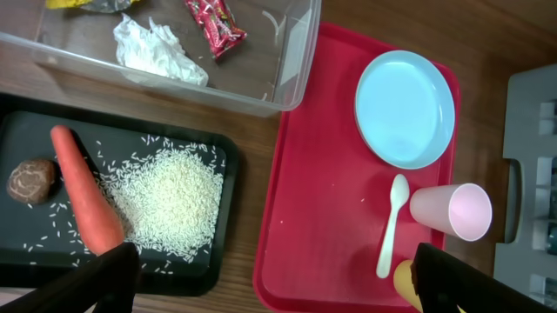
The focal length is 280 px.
right shift needed to reach the carrot at 83,196? Answer yes or no. No
Do we move right or left to line up with the black tray at 25,130? Left
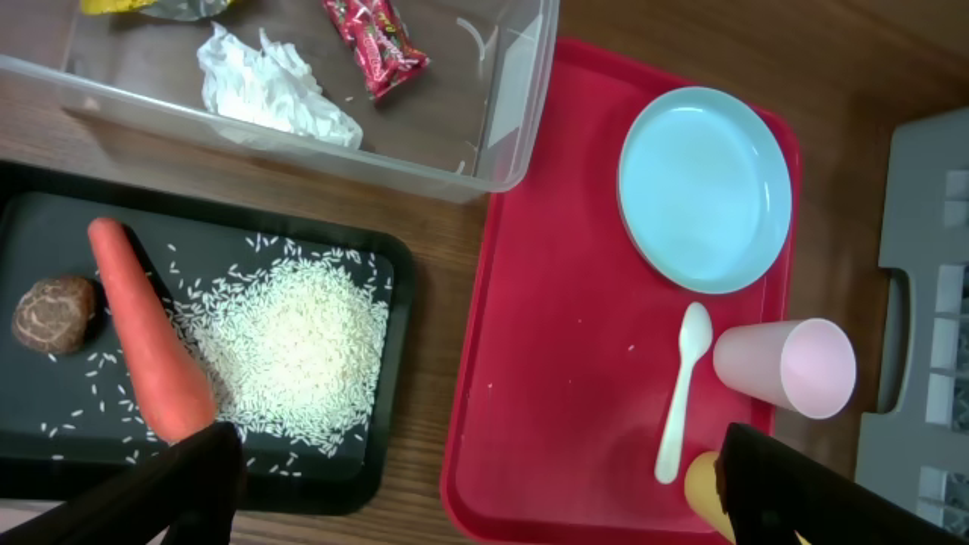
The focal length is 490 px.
right shift needed to reach the black tray at 44,227? Answer yes or no. No
Do we move right or left to line up with the tub at 500,91? Right
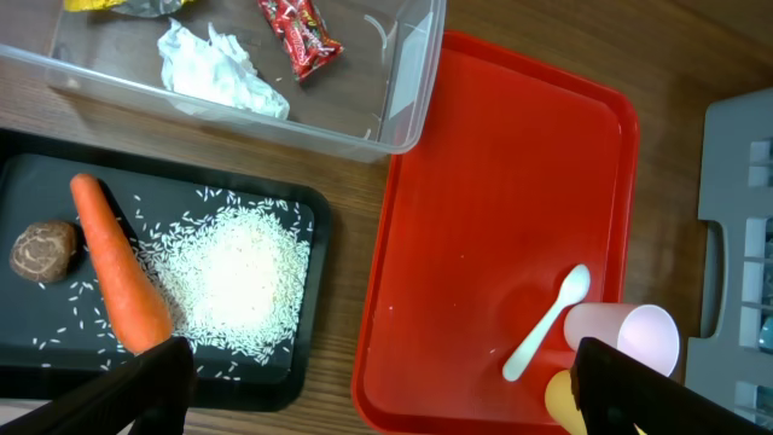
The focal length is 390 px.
right shift needed to reach the red wrapper at 300,34? Answer yes or no. No
Do we move right or left to line up with the black tray at 280,377? Left
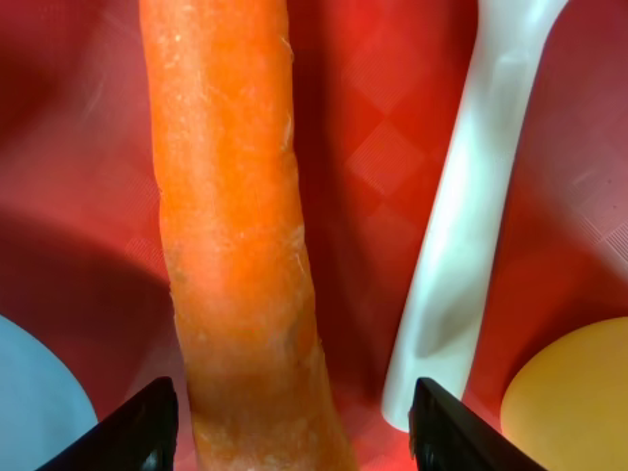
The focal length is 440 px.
right shift needed to reach the yellow cup at 623,405? Answer yes or no. Yes
Do we move right or left to line up with the white spoon at 474,230? Right
